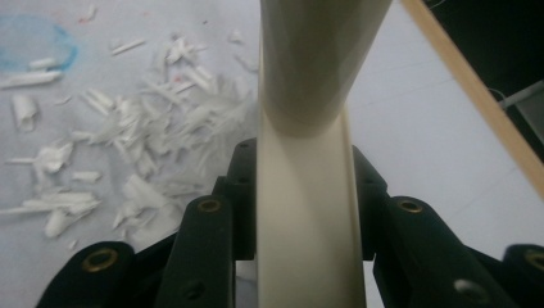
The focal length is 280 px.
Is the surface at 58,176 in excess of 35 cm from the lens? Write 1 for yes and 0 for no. 0
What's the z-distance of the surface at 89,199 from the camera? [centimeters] ~14.5 cm
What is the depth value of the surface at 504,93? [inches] ~52.5 in
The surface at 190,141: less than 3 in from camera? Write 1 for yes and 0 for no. 0
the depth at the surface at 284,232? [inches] ~2.9 in
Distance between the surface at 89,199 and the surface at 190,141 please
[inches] ~2.5 in
